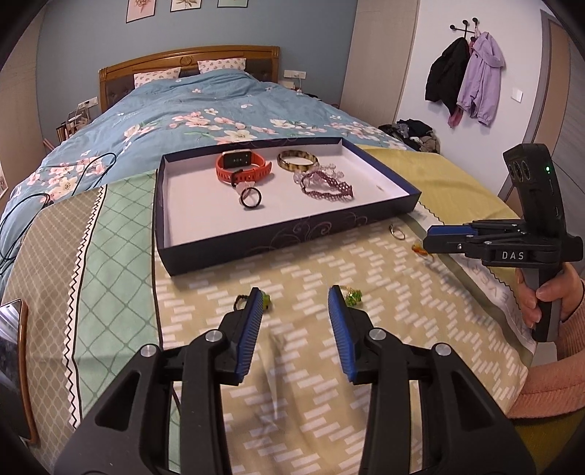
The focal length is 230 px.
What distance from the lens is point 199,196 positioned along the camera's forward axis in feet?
0.79

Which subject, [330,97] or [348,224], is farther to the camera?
[330,97]

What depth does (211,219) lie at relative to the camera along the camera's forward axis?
216 mm

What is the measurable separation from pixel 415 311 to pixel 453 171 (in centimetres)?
45.0

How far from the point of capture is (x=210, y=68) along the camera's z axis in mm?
1441

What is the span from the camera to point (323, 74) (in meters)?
2.07

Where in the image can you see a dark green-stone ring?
(266,301)

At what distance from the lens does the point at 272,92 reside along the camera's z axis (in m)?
1.38

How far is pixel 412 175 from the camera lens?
0.37 metres

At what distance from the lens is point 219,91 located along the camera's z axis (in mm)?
1294

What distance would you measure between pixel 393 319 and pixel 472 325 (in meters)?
0.09

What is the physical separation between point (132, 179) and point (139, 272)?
6.99 inches

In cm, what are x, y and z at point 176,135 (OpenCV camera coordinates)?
(-30.8, -26.1, 48.7)

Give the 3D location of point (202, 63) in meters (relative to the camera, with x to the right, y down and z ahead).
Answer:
(-0.813, -1.518, 1.426)

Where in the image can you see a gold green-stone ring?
(351, 295)

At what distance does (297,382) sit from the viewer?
11.8 cm

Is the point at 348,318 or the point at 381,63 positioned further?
the point at 381,63

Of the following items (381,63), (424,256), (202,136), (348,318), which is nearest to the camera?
(348,318)

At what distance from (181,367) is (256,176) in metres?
0.24
